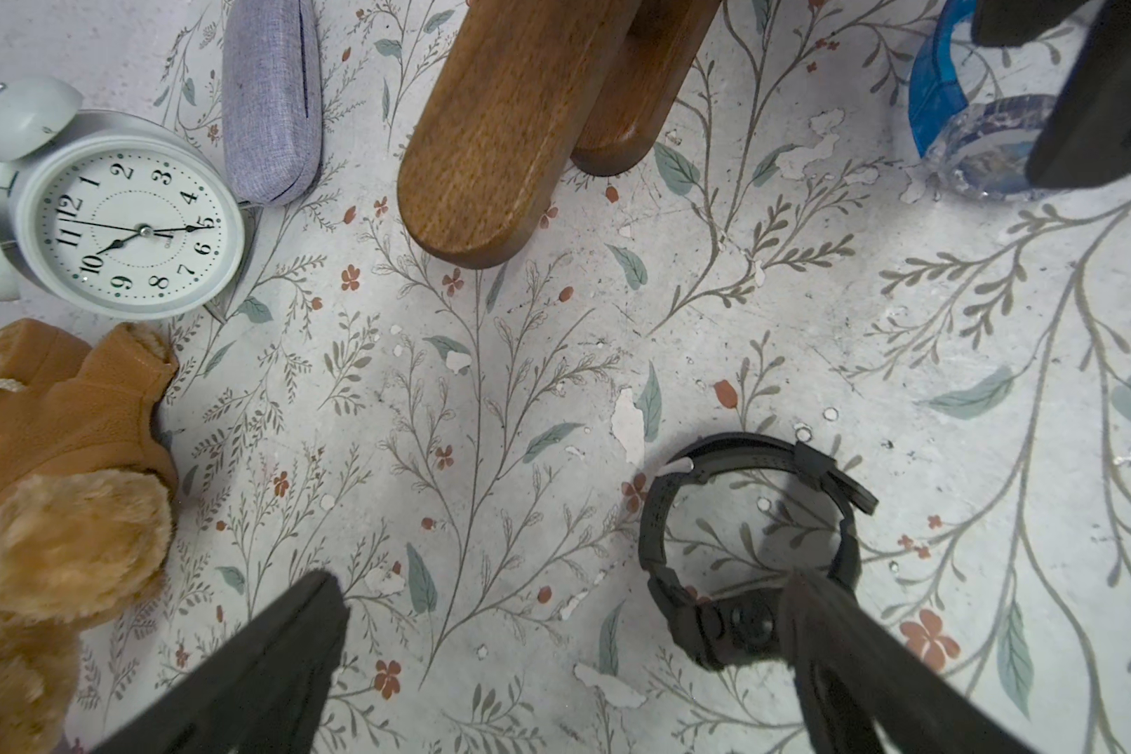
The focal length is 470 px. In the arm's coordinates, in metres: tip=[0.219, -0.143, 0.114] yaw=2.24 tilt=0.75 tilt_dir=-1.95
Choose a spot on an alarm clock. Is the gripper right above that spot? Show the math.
Alarm clock: at (107, 212)
Where the gripper would land: (684, 504)
Error right in the image: about -0.290 m
Error up in the image: about 0.136 m
Image right, in the arm's axes = (cos(yaw), sin(yaw)) = (cos(2.24), sin(2.24)) = (-0.620, 0.784)
Image up, in the arm's axes = (-sin(yaw), cos(yaw)) = (-0.784, -0.620)
Move = error right * image right + error up * image up = -0.290 * (-0.620, 0.784) + 0.136 * (-0.784, -0.620) = (0.073, -0.312) m
Target = tip + move = (0.219, -0.143) + (0.073, -0.312) = (0.292, -0.455) m
Length of the move = sqrt(0.073^2 + (-0.312)^2) = 0.320 m
Lined up (within 0.02 m)? 0.320 >= 0.02, so no
